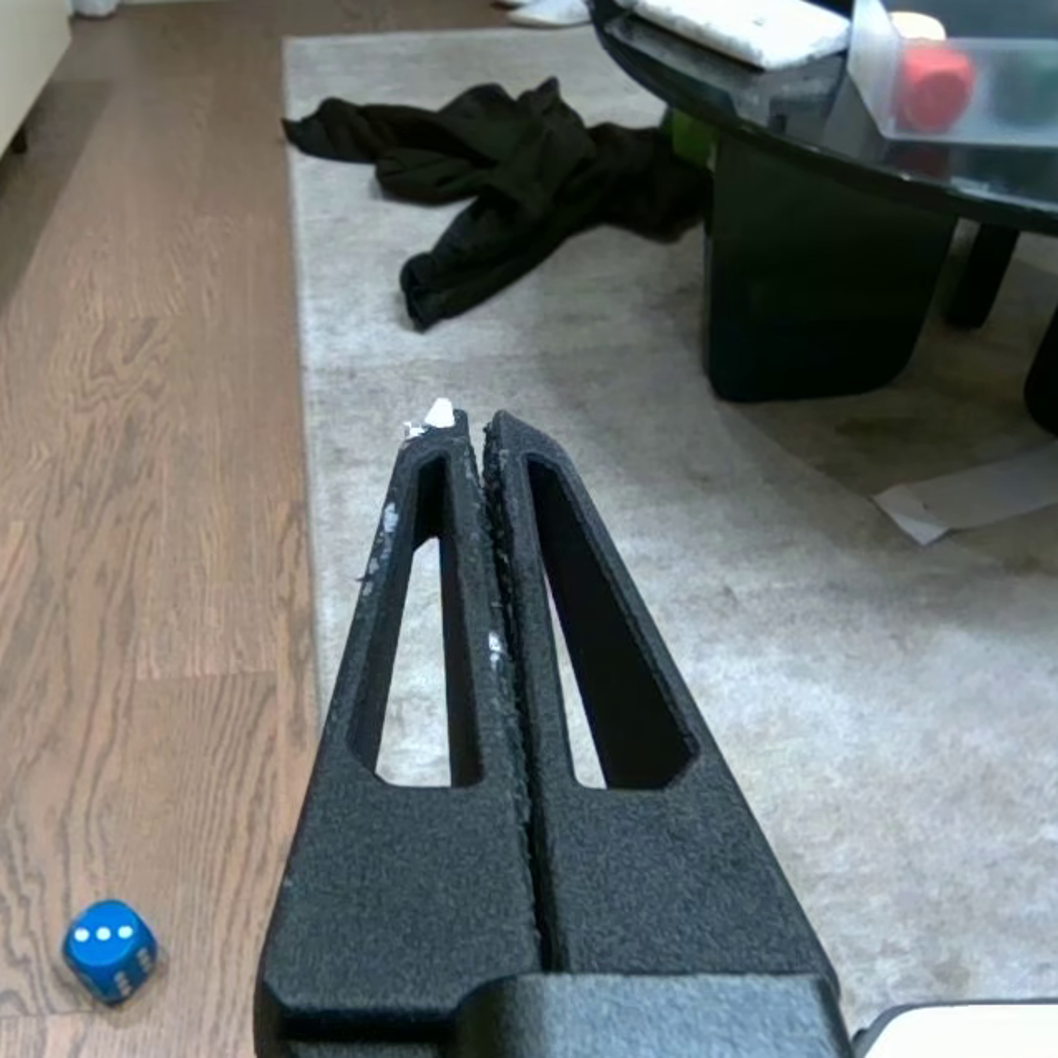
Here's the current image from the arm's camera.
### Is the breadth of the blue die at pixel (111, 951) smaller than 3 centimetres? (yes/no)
no

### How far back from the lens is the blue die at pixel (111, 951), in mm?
720 millimetres

